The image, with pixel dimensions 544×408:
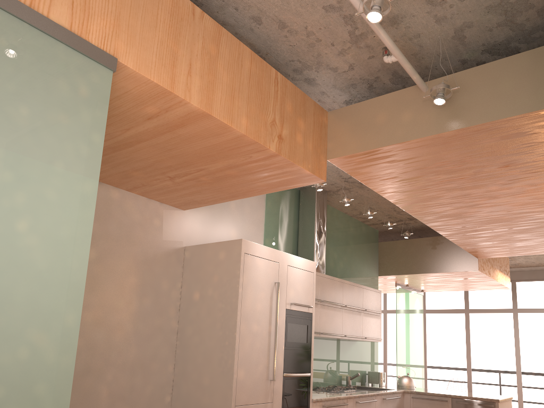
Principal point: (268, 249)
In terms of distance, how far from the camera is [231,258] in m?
4.06

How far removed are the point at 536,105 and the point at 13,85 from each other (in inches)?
106

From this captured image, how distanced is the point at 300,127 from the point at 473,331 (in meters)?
9.16

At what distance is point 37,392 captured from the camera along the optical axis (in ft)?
5.65

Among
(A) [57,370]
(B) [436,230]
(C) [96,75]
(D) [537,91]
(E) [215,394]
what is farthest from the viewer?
(B) [436,230]

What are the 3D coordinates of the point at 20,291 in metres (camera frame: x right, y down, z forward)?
(-0.90, 0.15, 1.71)

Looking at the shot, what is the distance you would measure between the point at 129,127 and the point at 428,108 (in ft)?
6.36

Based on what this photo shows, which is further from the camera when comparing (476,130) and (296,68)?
(296,68)

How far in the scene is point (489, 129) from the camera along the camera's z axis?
9.72 feet

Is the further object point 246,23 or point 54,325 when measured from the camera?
point 246,23

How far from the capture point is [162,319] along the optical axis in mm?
4178

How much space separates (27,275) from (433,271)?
646 centimetres

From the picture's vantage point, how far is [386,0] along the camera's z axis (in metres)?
2.75

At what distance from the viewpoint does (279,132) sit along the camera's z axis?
3.10m

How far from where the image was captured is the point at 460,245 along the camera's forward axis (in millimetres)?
6085

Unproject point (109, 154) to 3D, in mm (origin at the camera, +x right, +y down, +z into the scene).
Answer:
(-1095, -654, 3222)

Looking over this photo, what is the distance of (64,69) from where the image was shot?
1.92 meters

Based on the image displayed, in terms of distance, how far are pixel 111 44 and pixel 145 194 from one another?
79.7 inches

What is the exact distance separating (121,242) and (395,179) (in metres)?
2.34

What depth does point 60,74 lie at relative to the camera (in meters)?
1.91

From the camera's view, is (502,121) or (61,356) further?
(502,121)

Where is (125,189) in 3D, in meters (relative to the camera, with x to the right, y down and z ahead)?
(-1.21, -0.51, 3.95)

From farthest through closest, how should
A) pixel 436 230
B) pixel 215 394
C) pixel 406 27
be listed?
pixel 436 230 → pixel 215 394 → pixel 406 27
